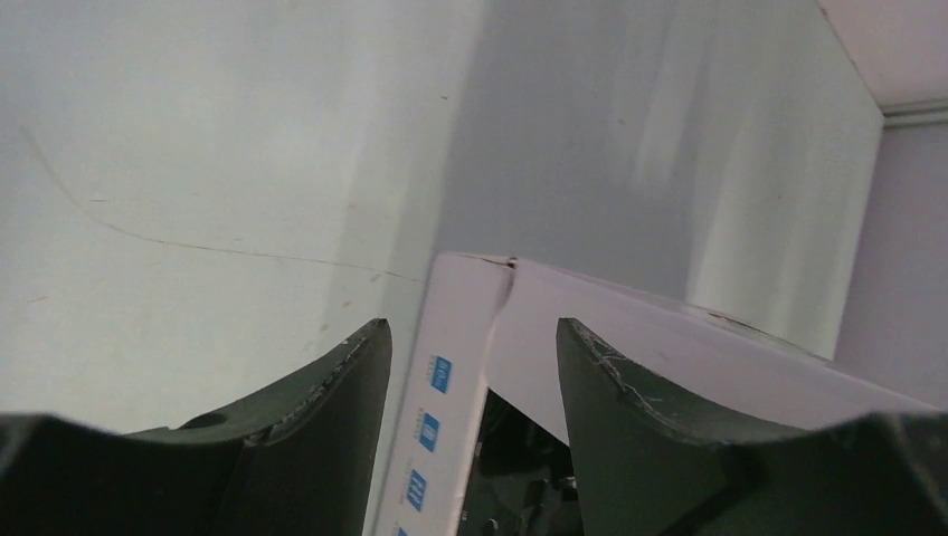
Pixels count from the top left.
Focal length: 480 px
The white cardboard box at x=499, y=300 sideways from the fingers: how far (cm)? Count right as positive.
1.1
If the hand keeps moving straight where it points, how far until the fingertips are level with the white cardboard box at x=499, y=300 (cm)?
4.6
